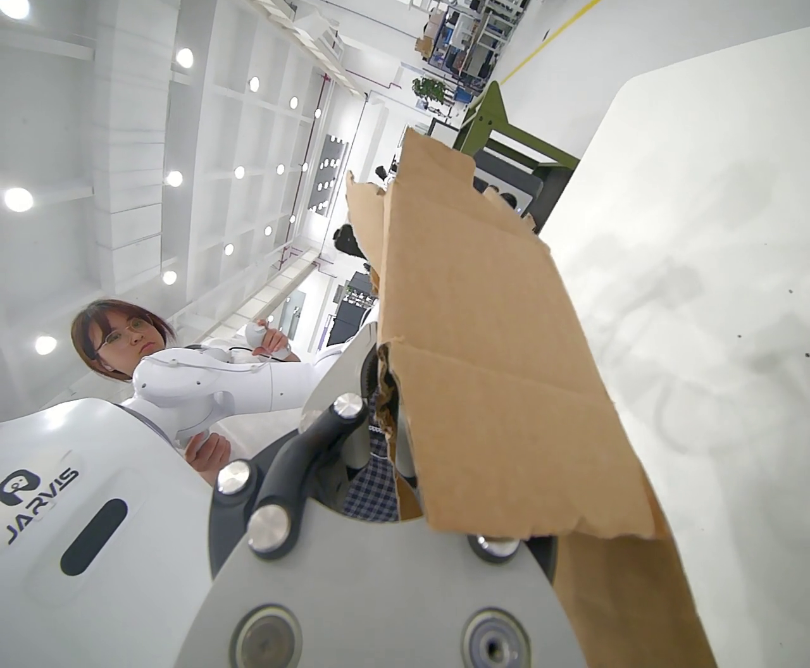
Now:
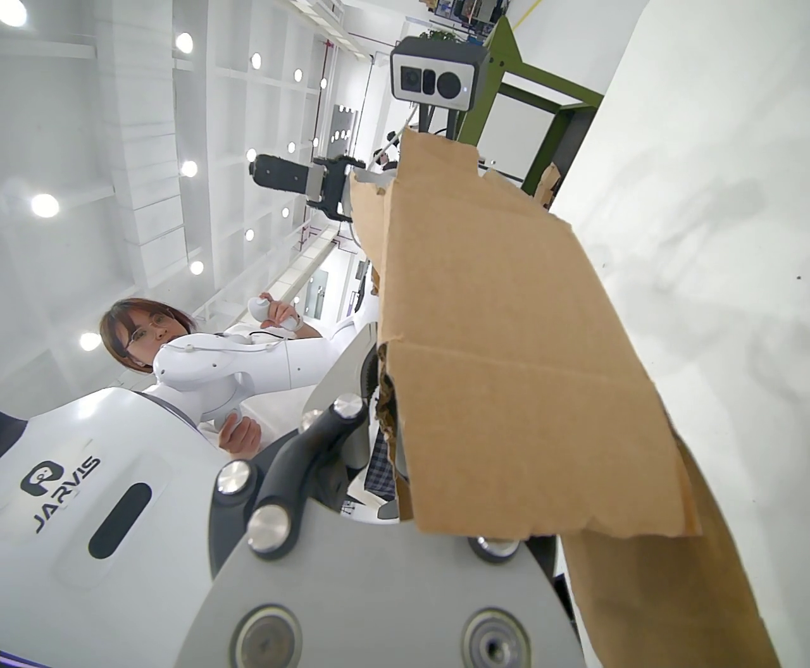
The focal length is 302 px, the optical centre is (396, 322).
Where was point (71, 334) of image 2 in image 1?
[26, 336]
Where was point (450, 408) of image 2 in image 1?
moved
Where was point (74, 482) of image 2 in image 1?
[51, 493]
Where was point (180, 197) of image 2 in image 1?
[160, 205]
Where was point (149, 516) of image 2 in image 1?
[124, 533]
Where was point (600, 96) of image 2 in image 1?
[576, 160]
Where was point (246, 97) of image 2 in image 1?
[241, 116]
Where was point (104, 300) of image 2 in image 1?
[68, 301]
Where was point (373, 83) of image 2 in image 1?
[365, 119]
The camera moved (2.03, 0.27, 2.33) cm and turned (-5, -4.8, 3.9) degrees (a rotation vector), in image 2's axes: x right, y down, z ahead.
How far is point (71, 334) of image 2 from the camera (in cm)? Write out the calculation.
Match in image 1: (26, 336)
Lens distortion: too large to triangulate
Depth: about 332.4 cm
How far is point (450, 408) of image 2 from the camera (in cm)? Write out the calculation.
Match in image 1: it moved, so can't triangulate
Depth: about 6.4 cm
